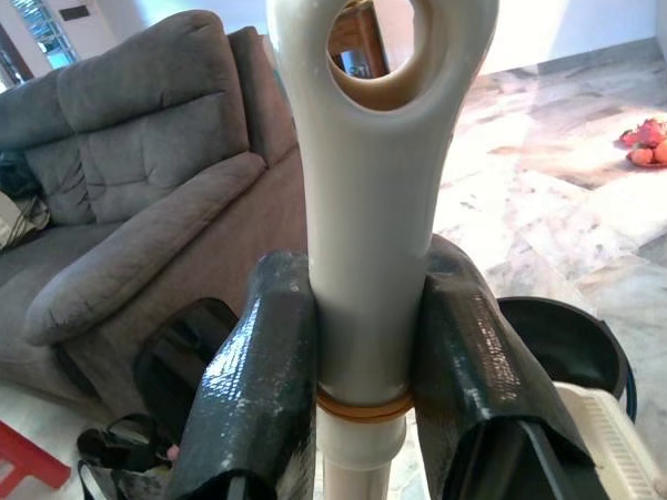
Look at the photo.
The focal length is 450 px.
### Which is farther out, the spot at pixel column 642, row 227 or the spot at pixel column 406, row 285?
The spot at pixel column 642, row 227, it's more distant.

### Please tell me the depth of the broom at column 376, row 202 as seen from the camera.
Estimated at 6.5 centimeters.

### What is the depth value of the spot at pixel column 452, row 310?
Estimated at 7.2 centimeters.

